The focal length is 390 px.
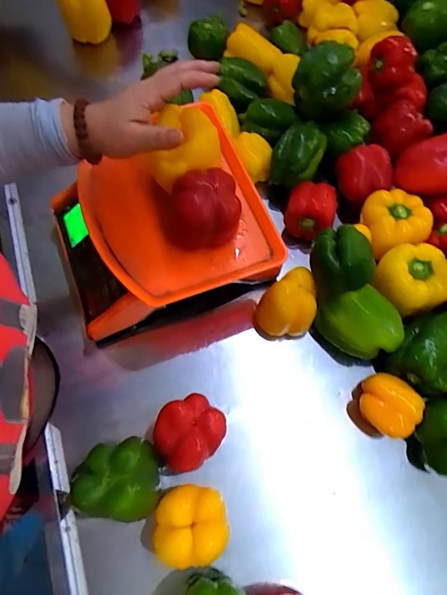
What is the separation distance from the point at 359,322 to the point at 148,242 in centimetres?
29.7

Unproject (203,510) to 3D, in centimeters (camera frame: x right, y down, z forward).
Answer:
(-2.2, 23.8, 43.4)

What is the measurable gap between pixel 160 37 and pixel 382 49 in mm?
510

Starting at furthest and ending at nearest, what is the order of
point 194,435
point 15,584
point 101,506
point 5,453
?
point 15,584
point 194,435
point 101,506
point 5,453

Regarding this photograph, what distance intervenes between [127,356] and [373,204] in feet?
1.479

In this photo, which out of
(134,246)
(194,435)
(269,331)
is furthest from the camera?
(269,331)

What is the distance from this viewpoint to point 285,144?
24.15 inches

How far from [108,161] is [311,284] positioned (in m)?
0.327

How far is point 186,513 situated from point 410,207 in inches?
20.29

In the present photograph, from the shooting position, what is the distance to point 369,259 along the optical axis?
48.8 cm

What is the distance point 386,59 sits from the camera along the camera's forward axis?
651 millimetres

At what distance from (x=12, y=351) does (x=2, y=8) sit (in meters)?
0.890

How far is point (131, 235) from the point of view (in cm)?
50.0

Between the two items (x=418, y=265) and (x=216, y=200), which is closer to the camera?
(x=216, y=200)

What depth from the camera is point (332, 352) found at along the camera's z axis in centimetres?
60.1

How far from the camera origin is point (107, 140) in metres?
0.394

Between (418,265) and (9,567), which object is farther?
(9,567)

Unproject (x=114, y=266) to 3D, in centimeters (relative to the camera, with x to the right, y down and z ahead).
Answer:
(-13.1, -3.7, 46.8)

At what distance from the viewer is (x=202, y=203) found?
1.394 feet

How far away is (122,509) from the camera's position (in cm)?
39.8

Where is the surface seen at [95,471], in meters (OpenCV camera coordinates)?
(-0.138, 0.188, 0.418)

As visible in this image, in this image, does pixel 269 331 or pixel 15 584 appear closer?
pixel 269 331

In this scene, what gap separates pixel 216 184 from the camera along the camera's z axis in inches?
17.10
